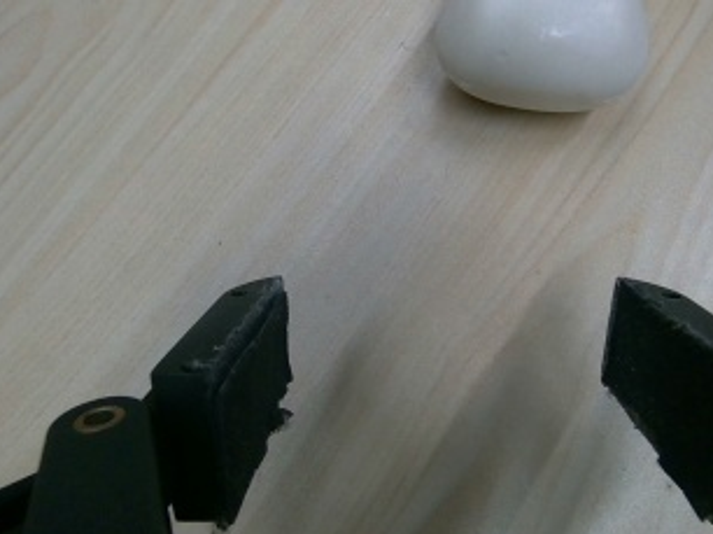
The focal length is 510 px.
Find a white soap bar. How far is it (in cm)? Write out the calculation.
Pixel: (541, 54)
Endpoints: (439, 55), (646, 55)
Span in pixels = 646 − 439 = 207 px
Actual span ≈ 5.0 cm
Depth = focal length × actual span / span in pixels = 510 × 5.0 / 207 = 12.3 cm
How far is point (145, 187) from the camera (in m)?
0.143
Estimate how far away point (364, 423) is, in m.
0.126
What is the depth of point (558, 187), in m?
0.137
